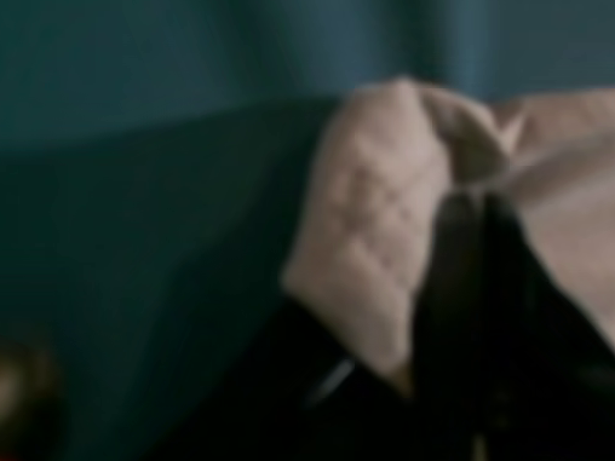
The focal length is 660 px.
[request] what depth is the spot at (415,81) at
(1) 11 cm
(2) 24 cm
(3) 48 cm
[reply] 1
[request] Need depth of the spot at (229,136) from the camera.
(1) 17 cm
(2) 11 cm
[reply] 2
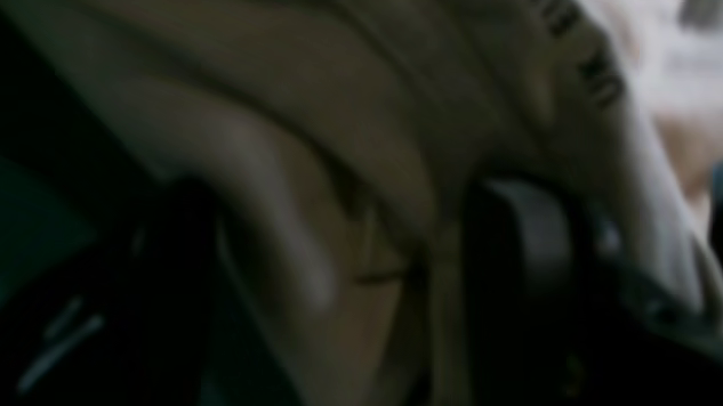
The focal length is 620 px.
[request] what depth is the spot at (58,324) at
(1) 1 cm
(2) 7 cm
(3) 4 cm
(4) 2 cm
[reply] 2
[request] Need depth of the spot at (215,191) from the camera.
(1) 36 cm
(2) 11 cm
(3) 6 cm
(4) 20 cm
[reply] 2
